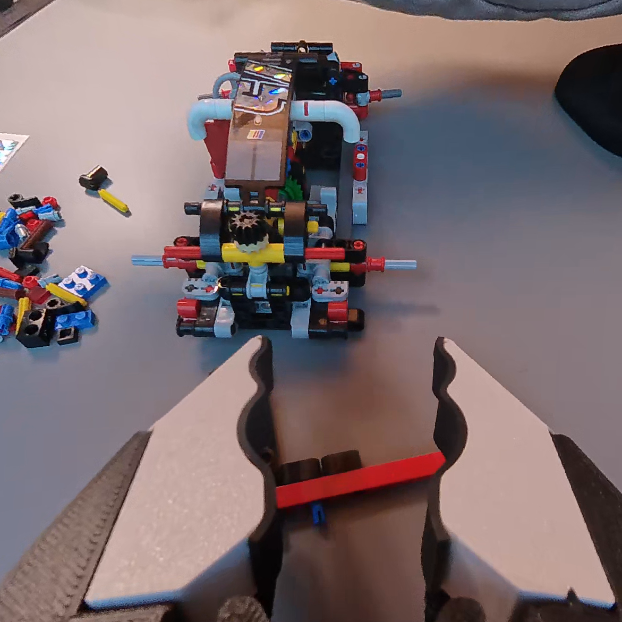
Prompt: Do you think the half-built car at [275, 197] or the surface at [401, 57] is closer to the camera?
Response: the half-built car at [275, 197]

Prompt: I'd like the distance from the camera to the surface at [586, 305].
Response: 8.1 in

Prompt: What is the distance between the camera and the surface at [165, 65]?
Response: 15.2 in

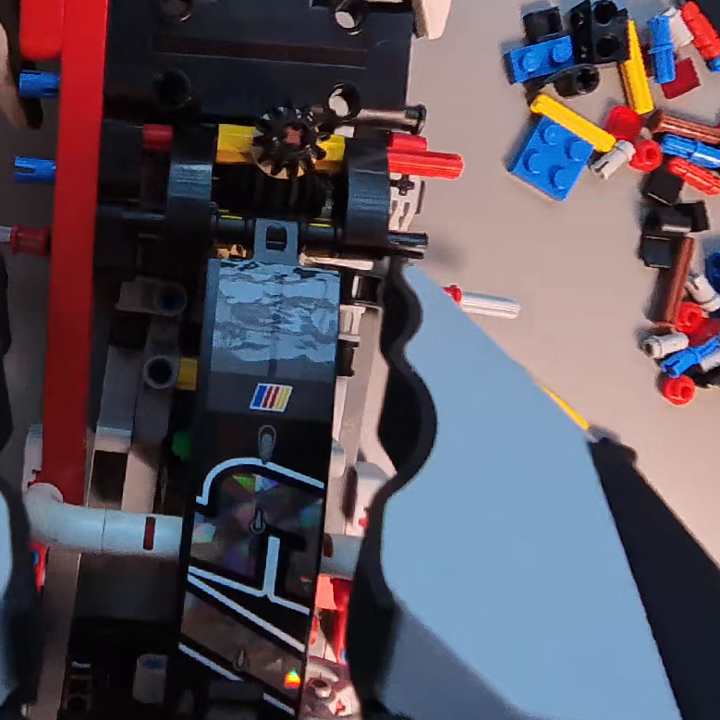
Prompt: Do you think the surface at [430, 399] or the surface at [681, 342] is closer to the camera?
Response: the surface at [430, 399]

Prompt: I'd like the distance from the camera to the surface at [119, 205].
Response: 5.2 in

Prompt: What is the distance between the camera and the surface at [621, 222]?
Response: 8.4 in

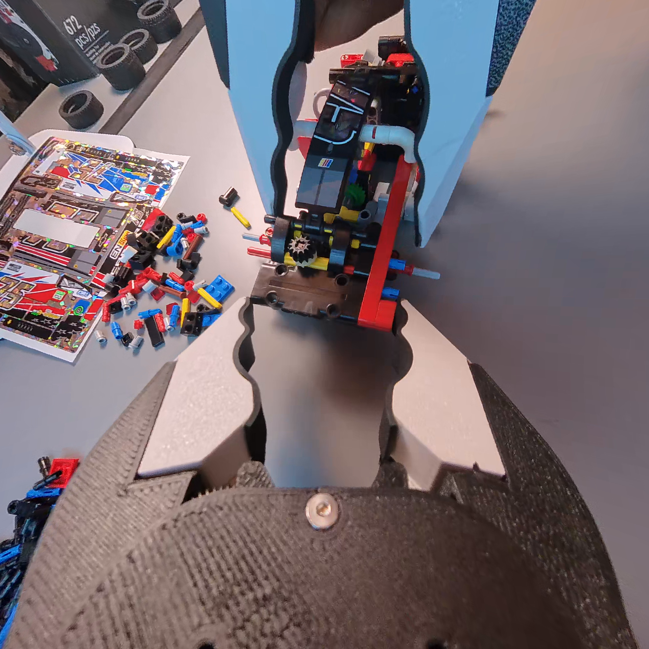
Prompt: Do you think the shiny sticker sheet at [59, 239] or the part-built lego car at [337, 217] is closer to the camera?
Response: the part-built lego car

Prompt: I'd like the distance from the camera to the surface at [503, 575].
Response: 1.7 in

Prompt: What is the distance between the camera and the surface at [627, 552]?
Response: 4.7 in

